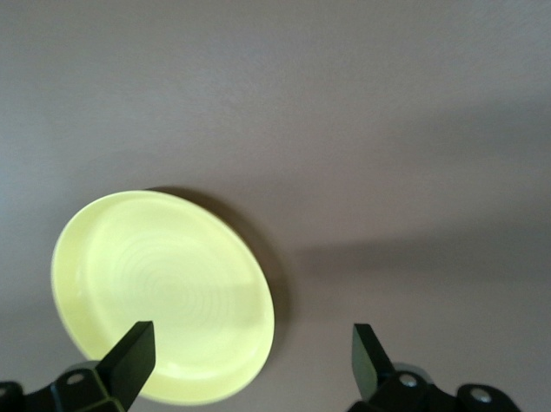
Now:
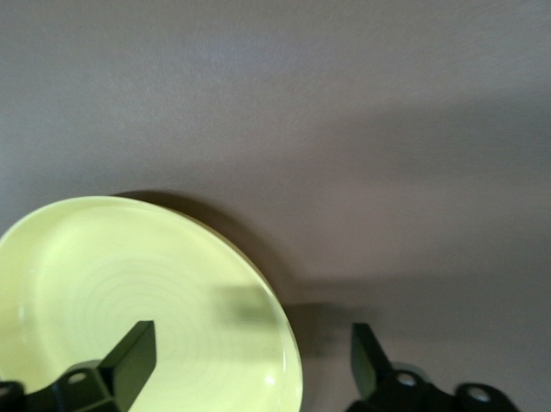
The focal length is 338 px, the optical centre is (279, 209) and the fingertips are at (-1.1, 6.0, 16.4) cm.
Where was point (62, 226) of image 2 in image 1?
[104, 217]
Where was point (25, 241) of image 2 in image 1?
[78, 230]
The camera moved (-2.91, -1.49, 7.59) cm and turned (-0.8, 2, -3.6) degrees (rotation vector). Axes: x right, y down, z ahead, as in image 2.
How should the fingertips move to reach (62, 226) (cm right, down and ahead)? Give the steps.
Same point in image 1: (104, 217)
Lens distortion: small
Without the rotation = (104, 217) rotated by (0.8, -2, 3.6) degrees = (89, 201)
Disparity in x = 89 - 62 = 27 px
Pixels from centre = 89 - 279 = -190 px
Depth = (focal length * move right - pixels from centre * move ahead) / disparity = (338 * (-2.91) - (-190) * 7.59) / 27 = (-983.58 - (-1442.1)) / 27 = 458.52 / 27 = 17.0 cm
Right of the camera ≈ -11.1 cm
Down from the camera ≈ 0.9 cm
From the fingertips = (right, down, depth) - fingertips = (-11.1, 0.9, 17.0) - (-1.1, 6.0, 16.4) = (-10.0, -5.1, 0.6) cm
Would the fingertips close on that exact spot? no
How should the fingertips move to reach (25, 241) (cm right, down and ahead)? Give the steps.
Same point in image 1: (78, 230)
Lens distortion: small
Without the rotation = (78, 230) rotated by (0.8, -2, 3.6) degrees = (61, 212)
Disparity in x = 61 - 25 = 36 px
Pixels from centre = 61 - 279 = -218 px
Depth = (focal length * move right - pixels from centre * move ahead) / disparity = (338 * (-2.91) - (-218) * 7.59) / 36 = (-983.58 - (-1654.62)) / 36 = 671.04 / 36 = 18.6 cm
Right of the camera ≈ -14.2 cm
Down from the camera ≈ 1.8 cm
From the fingertips = (right, down, depth) - fingertips = (-14.2, 1.8, 18.6) - (-1.1, 6.0, 16.4) = (-13.1, -4.2, 2.2) cm
Would the fingertips close on that exact spot? no
